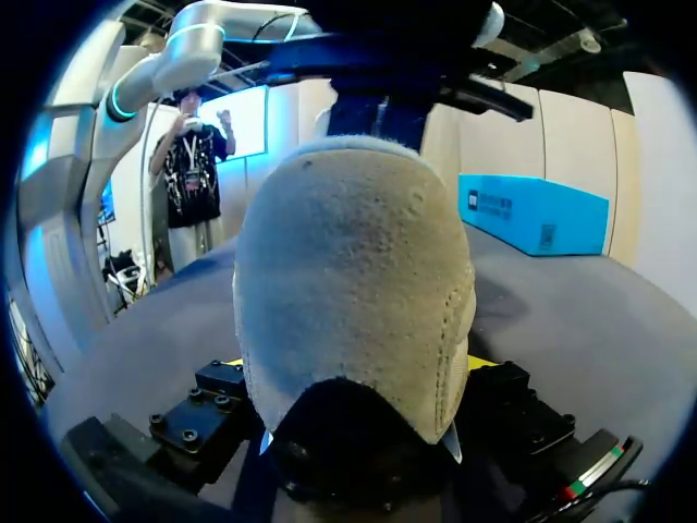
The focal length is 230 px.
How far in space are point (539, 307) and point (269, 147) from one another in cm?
207.6

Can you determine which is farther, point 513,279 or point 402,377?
point 513,279

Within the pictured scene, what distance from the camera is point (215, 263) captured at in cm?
34.9

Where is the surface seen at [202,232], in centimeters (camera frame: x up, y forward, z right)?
(21.5, 112.9, -97.9)

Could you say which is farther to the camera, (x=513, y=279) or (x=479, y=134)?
(x=479, y=134)

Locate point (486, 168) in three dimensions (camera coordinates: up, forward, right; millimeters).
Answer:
(830, 1584, 1022)

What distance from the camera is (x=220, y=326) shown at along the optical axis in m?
0.182

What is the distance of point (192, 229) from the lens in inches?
41.21

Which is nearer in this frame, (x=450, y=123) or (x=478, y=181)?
(x=478, y=181)

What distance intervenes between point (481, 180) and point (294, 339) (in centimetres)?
58.0

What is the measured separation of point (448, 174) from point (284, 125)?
4.750 ft

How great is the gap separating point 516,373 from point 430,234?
0.216ft

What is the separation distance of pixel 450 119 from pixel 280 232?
2055mm

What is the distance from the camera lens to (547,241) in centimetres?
32.2

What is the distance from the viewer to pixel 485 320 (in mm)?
182

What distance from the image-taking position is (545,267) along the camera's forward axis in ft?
0.931

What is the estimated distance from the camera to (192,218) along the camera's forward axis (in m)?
1.009

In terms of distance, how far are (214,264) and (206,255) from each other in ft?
0.280

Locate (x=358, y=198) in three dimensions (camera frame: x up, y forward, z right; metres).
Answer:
(0.016, 0.051, -0.001)

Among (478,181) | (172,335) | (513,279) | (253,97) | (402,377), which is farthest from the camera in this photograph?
(253,97)

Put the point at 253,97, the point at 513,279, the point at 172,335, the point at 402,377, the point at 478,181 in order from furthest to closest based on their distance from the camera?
the point at 253,97
the point at 478,181
the point at 513,279
the point at 172,335
the point at 402,377

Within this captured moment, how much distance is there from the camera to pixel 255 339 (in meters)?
0.055

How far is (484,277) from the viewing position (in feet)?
0.873
